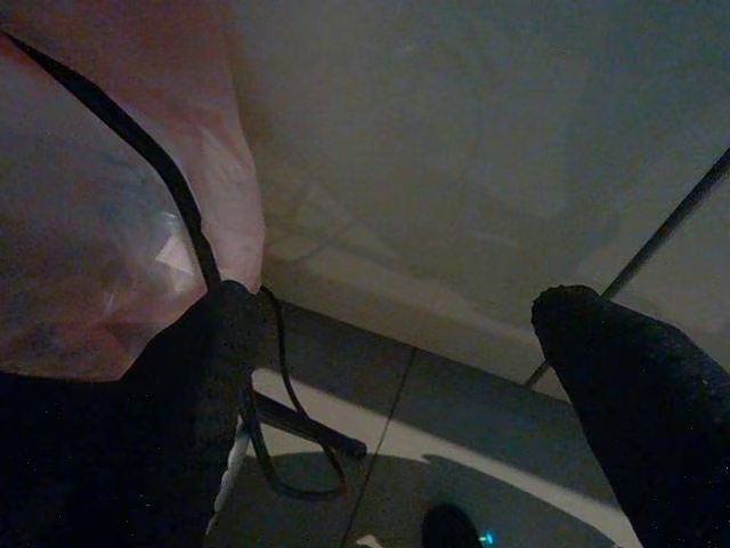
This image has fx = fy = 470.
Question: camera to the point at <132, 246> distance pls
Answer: 18.2 centimeters

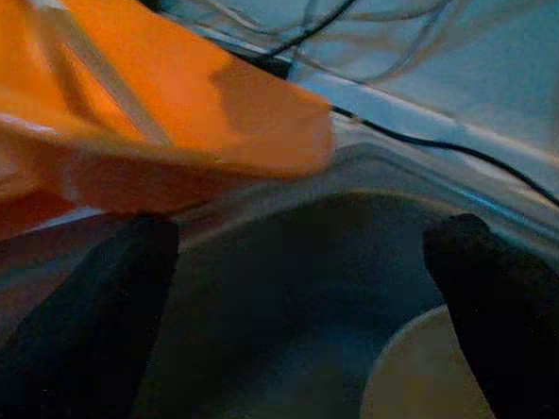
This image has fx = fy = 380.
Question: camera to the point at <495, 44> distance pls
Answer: 32.4 centimeters

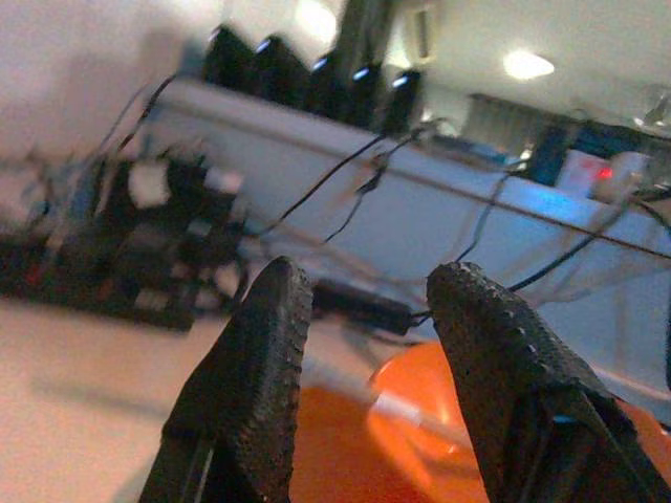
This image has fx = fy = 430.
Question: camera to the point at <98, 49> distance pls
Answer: 54.0 centimeters

